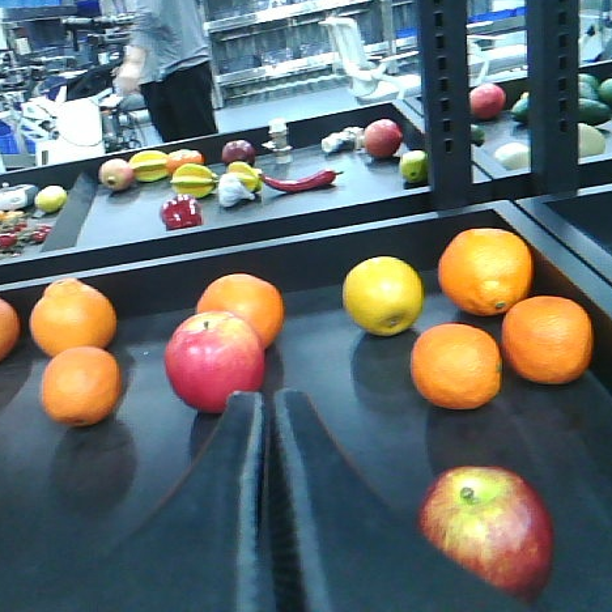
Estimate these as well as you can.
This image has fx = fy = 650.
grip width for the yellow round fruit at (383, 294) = 8 cm
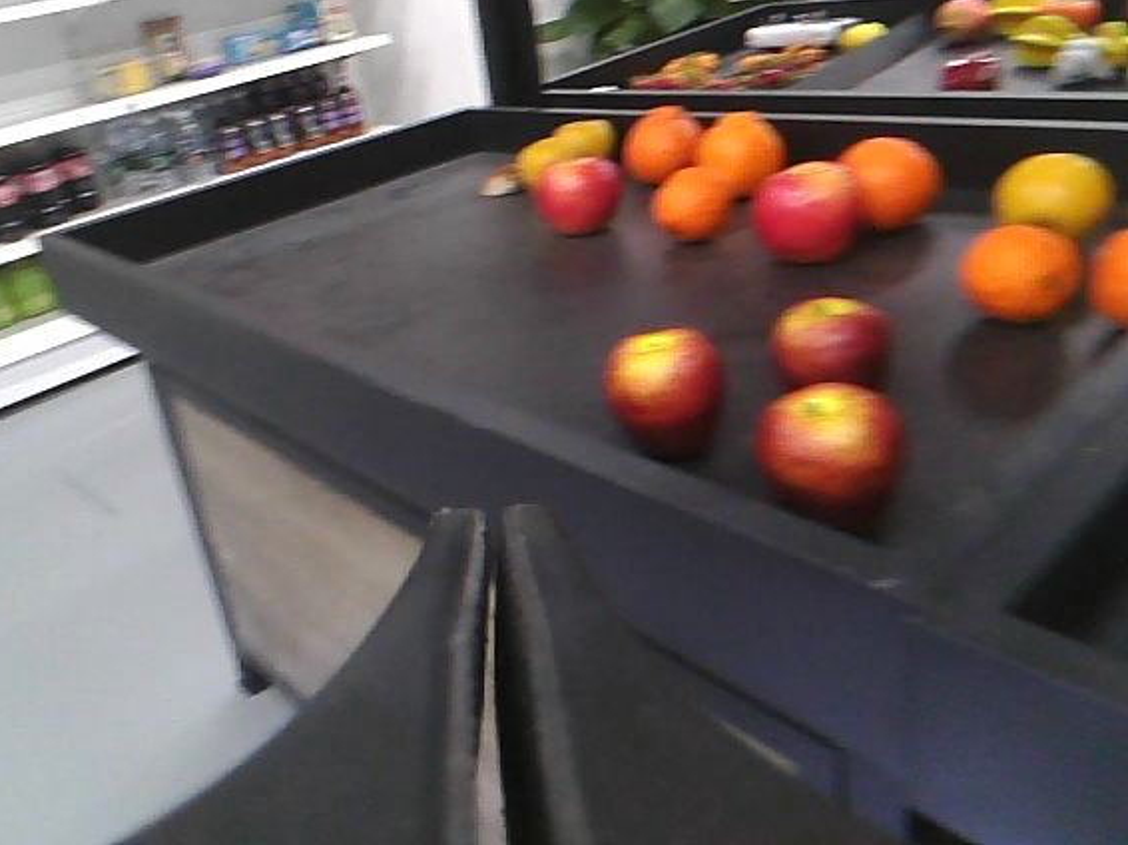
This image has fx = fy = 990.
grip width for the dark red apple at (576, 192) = 10 cm
